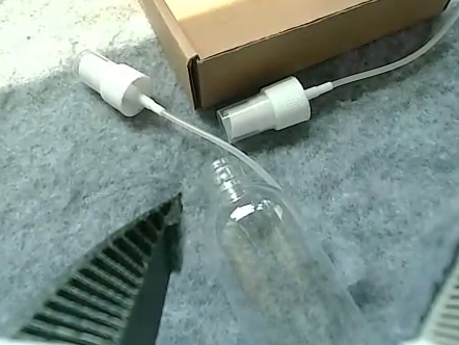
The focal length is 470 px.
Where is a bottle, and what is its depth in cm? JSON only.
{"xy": [312, 342], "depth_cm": 19.0}
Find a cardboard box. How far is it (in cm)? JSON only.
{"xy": [242, 17], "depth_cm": 27.3}
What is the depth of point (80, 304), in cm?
9.3
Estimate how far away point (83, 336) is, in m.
0.09
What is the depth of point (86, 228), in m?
0.22
